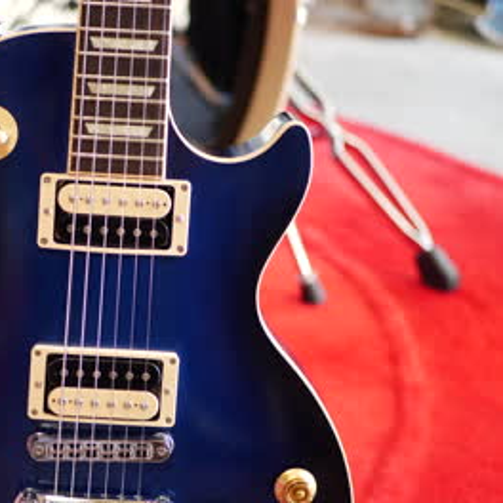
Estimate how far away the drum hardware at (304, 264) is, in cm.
167.2
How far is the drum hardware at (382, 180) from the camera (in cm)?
170.5
